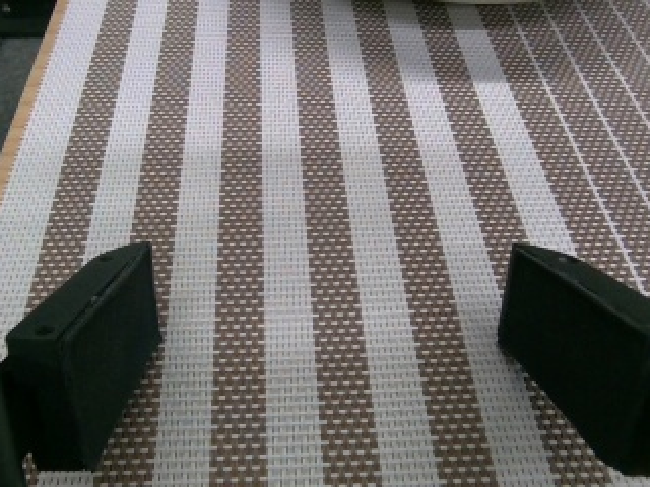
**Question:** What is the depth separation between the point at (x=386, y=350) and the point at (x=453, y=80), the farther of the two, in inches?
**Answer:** Approx. 1.7 inches

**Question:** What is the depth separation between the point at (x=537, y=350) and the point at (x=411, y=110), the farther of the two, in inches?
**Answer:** Approx. 2.2 inches

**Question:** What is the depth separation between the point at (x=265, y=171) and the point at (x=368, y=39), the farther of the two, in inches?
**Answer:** Approx. 1.2 inches

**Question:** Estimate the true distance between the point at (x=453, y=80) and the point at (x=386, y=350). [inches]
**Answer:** Approx. 3.6 inches

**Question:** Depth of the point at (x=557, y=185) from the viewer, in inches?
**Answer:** Approx. 5.0 inches

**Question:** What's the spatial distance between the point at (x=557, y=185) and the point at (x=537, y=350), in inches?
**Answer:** Approx. 2.4 inches

